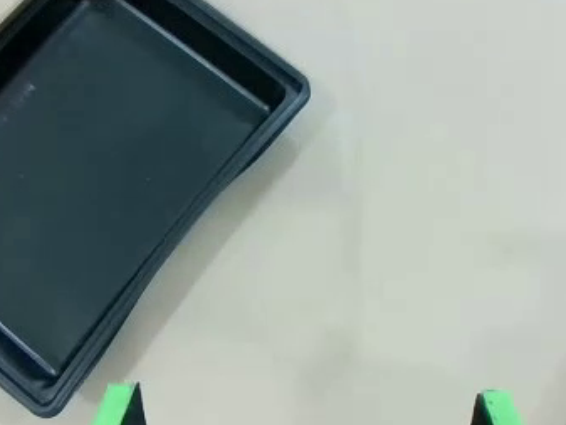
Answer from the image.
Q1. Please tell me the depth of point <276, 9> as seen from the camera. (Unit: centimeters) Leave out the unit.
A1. 30.4

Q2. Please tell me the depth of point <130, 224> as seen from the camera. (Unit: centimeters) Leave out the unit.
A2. 27.4

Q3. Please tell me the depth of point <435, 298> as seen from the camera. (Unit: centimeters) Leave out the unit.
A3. 28.5

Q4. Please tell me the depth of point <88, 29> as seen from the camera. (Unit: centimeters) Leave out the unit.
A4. 28.9

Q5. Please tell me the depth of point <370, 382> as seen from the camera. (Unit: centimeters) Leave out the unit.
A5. 27.4

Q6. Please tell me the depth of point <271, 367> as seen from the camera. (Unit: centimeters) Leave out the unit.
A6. 27.0

